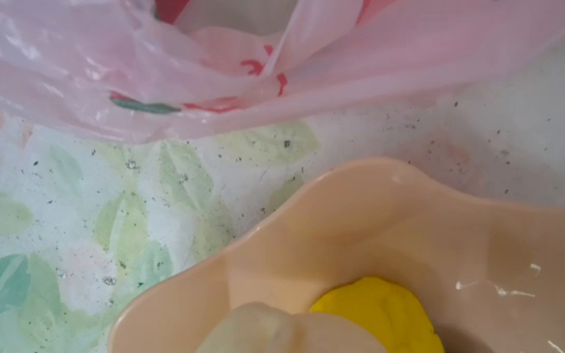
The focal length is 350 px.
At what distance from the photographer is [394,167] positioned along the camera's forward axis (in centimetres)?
11.6

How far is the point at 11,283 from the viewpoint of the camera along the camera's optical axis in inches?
7.54

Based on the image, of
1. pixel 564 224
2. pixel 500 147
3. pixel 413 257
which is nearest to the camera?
pixel 564 224

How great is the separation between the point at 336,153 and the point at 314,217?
0.194 ft

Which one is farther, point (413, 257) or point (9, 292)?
point (9, 292)

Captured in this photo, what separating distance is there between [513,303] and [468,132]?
8.2cm

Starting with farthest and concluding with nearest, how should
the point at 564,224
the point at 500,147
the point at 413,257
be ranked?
the point at 500,147
the point at 413,257
the point at 564,224

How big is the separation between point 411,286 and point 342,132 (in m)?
0.080

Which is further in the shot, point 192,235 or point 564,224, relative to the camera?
point 192,235

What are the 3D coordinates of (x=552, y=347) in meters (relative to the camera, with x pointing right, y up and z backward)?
(0.129, -0.075, -0.150)

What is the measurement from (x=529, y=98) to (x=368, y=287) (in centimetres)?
12.1

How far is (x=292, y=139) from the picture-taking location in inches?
7.18

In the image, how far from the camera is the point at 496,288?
0.513 ft

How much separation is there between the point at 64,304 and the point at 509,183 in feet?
0.817

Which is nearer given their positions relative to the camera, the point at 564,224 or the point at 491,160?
the point at 564,224

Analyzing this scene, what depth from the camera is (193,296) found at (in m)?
0.134

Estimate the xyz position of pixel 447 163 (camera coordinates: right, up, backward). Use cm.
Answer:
(8.5, 0.5, -18.1)

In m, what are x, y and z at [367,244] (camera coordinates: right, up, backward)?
(0.039, -0.030, -0.155)

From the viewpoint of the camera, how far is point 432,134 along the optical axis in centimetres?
18.1

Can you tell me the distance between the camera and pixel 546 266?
0.438 ft

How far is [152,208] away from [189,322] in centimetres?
6.8

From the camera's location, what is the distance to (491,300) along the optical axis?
0.524ft

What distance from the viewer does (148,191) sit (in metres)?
0.186
